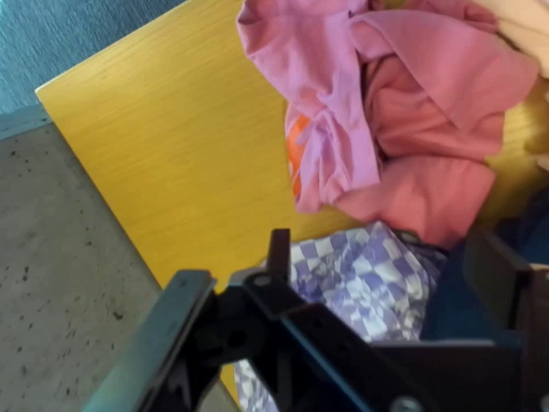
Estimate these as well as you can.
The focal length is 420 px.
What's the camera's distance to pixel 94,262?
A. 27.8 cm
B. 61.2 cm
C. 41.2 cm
C
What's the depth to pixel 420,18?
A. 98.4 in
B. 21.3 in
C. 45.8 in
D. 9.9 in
D
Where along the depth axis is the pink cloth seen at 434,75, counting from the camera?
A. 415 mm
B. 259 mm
B
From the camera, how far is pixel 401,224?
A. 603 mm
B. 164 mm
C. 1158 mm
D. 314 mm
D
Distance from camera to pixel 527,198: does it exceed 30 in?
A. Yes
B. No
B
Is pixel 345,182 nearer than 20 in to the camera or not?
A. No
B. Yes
B
